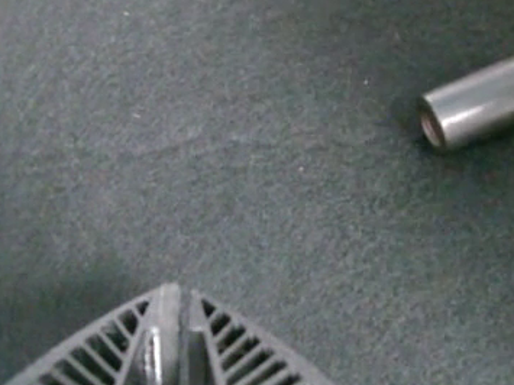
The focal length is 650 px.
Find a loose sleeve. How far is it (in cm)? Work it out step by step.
Location: (493, 97)
Edges: (479, 69), (504, 128)
Size in the image = √((504 − 479)² + (128 − 69)²) = 64 px
Real size ≈ 1.7 cm
Distance = focal length × real size ÷ size in the image = 650 × 1.7 ÷ 64 = 17.3 cm
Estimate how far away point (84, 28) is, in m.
0.231
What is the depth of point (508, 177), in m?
0.176
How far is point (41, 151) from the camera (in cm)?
21.5
